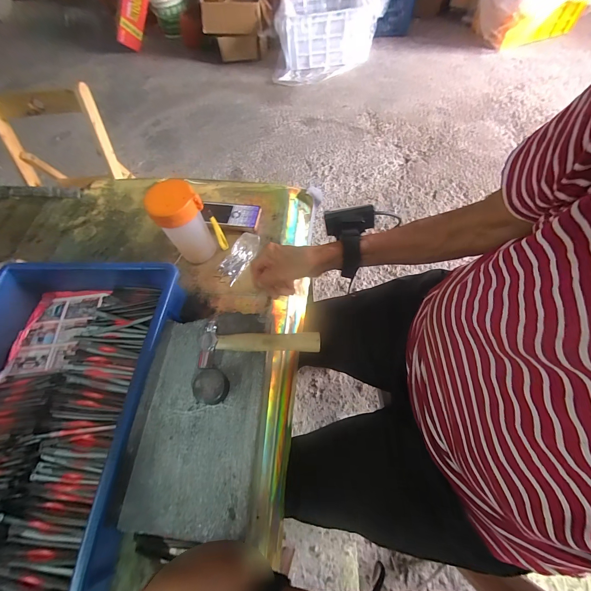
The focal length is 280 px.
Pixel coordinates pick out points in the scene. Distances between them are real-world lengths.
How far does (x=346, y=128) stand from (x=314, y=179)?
0.411 meters

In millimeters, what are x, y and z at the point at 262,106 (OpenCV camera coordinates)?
(-194, -1098, 1636)

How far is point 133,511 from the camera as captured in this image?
0.289 meters

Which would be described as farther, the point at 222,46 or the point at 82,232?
the point at 222,46

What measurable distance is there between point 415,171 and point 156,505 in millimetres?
1448

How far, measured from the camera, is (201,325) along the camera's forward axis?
1.258 ft

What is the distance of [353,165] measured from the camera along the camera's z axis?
1361 millimetres

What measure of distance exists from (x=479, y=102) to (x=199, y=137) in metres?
1.501

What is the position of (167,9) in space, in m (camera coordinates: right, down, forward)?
(-0.899, -2.011, 1.976)

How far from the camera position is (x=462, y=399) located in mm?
274

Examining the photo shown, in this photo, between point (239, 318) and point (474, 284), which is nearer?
point (474, 284)

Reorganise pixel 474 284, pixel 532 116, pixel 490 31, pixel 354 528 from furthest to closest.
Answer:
pixel 490 31 → pixel 532 116 → pixel 354 528 → pixel 474 284

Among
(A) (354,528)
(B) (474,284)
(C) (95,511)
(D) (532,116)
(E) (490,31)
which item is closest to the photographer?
(B) (474,284)

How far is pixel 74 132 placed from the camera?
5.064 feet

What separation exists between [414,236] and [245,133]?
4.927 feet

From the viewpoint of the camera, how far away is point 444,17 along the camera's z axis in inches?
77.79

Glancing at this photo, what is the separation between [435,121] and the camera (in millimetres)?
1451

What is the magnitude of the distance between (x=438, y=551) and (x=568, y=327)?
0.323m

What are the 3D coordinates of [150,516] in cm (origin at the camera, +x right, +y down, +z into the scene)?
(-14.7, 22.5, 28.6)

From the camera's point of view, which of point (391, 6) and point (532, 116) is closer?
point (532, 116)

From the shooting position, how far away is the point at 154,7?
194.7 centimetres

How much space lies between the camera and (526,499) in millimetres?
209

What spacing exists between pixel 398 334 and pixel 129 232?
21.28 inches
